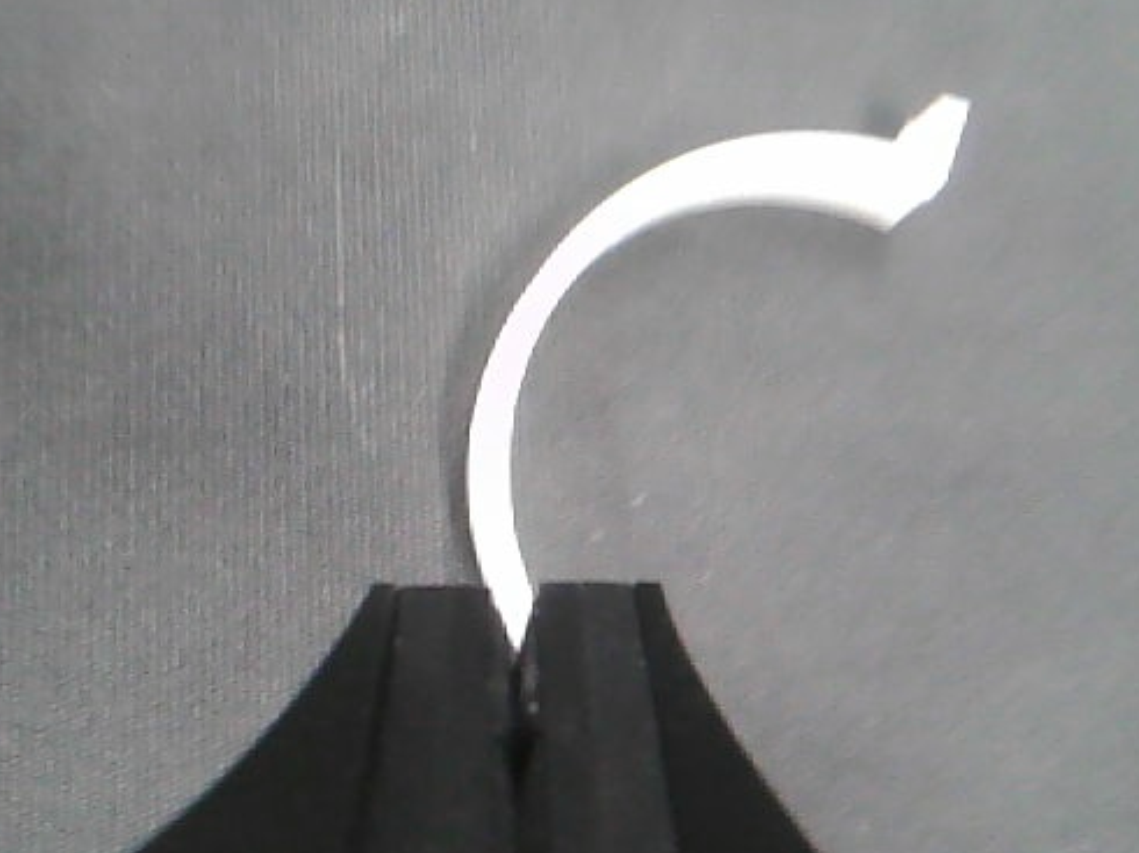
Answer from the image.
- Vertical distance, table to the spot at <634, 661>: 18.6 cm.
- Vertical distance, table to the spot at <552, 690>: 18.9 cm.
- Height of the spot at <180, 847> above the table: 20.3 cm.
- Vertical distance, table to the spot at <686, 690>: 18.9 cm.
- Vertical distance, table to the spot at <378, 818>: 19.9 cm.
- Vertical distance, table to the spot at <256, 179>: 0.0 cm.
